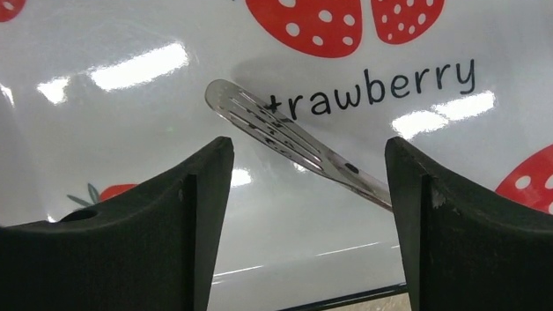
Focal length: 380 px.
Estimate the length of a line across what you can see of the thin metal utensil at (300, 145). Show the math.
Physical span: about 1.6 cm
Edge pixels: (291, 160), (308, 134)
Span in the image = sqrt((308 - 291)^2 + (160 - 134)^2) = 31 px
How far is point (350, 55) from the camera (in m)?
0.171
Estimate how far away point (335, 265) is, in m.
0.204
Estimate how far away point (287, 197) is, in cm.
18.9
